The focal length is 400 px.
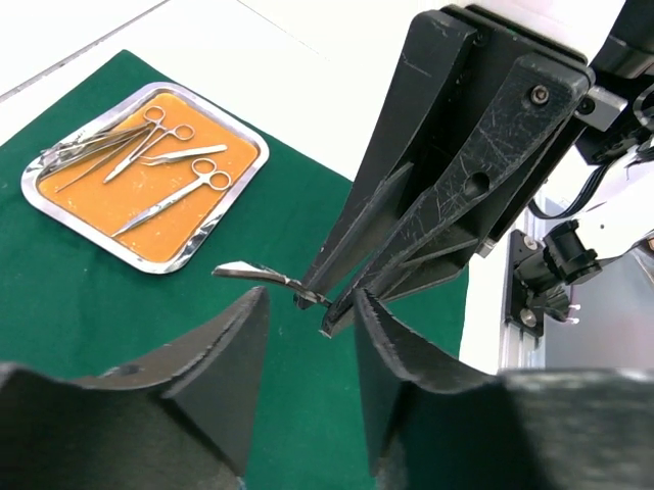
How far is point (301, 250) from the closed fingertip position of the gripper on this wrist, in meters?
0.371

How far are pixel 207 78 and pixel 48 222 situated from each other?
1.056 feet

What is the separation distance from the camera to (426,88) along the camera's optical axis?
151 mm

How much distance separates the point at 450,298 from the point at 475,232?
43.1 cm

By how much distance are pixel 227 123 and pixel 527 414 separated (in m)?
0.581

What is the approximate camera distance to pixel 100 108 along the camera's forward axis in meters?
0.498

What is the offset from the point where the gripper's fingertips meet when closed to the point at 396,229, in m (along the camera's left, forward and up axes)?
(-0.033, 0.007, 0.025)

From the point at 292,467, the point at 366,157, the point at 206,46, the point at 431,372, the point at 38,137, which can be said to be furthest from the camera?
the point at 206,46

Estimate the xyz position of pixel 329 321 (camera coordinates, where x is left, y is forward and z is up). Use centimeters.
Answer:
(-0.2, 16.2, -2.9)

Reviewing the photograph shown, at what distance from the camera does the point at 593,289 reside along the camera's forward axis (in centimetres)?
74.5

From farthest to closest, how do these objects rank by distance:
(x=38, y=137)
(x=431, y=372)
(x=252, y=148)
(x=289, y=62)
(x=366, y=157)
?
(x=289, y=62), (x=252, y=148), (x=38, y=137), (x=366, y=157), (x=431, y=372)

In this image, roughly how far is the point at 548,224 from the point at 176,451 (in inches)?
33.70

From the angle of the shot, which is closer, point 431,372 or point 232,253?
point 431,372

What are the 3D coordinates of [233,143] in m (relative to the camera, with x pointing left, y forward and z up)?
(0.126, 0.552, 0.146)

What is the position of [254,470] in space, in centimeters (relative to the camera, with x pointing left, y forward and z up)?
(6.6, 37.4, -20.7)

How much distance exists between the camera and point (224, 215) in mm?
496

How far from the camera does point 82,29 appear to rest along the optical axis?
0.546m

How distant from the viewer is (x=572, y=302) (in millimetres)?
697

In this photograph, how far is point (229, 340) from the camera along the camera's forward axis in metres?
0.092

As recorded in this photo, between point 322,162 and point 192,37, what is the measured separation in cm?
29.2

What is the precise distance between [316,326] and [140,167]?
0.281 metres

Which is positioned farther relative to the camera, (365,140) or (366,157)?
(365,140)

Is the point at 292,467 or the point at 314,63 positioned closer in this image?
the point at 292,467

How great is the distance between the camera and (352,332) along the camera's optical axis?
0.491 metres

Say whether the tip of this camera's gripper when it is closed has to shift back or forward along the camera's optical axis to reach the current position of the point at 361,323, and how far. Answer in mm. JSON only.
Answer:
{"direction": "back", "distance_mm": 34}

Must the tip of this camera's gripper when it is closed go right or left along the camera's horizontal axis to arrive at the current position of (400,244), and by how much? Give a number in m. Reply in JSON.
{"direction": "right", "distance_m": 0.034}

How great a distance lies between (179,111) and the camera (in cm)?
54.0
